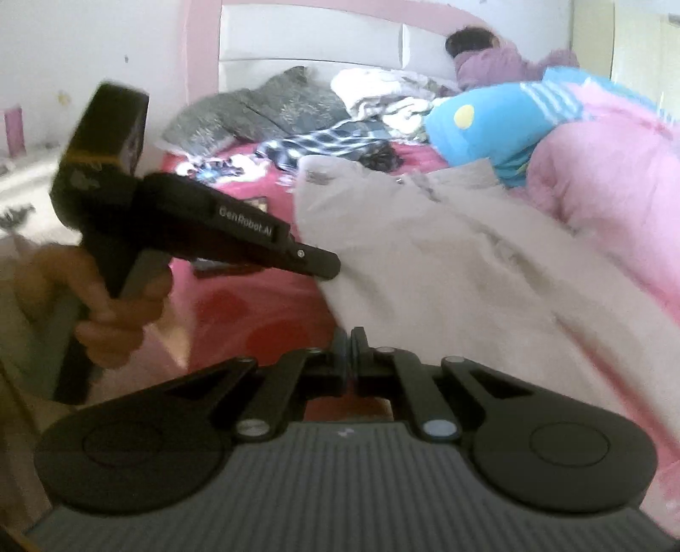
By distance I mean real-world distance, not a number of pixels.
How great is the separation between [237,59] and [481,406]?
1003 mm

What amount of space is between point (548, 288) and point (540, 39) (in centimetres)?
190.0

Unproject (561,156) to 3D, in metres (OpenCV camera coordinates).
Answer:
(0.348, -0.174, 0.400)

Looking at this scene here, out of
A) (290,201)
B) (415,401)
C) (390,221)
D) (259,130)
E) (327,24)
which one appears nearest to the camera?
(415,401)

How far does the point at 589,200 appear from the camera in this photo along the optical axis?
14.60 inches

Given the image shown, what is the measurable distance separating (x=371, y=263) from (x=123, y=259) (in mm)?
227

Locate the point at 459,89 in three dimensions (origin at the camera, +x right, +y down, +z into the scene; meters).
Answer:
(0.443, -0.672, 1.030)

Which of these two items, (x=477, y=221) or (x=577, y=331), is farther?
(x=477, y=221)

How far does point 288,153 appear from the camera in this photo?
1.850 ft

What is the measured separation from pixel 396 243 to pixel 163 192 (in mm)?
265

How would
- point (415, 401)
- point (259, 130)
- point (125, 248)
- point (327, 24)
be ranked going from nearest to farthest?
point (415, 401) → point (125, 248) → point (259, 130) → point (327, 24)

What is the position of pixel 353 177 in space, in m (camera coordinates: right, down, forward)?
(0.014, -0.132, 0.471)

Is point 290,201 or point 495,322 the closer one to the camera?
point 495,322

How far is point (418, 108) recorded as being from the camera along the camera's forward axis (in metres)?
0.815

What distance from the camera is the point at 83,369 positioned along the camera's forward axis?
0.431ft

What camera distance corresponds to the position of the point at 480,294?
0.281 m

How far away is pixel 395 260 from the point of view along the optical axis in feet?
1.064

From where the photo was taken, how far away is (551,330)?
236 mm

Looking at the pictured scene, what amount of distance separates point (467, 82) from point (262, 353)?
111.3 cm

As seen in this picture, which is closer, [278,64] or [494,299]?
[494,299]

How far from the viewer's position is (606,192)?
340 millimetres

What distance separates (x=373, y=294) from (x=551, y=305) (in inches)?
7.11

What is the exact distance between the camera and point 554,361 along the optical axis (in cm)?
20.5
